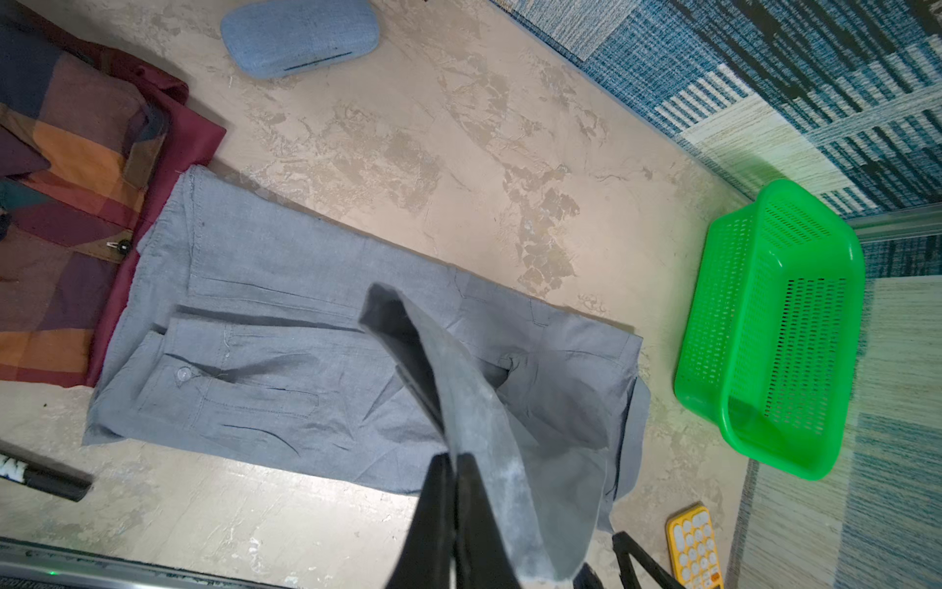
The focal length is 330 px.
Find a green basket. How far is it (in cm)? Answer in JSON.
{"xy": [763, 379], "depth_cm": 58.1}
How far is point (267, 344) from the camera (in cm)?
33.6
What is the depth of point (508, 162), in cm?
45.1
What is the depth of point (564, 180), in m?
0.48
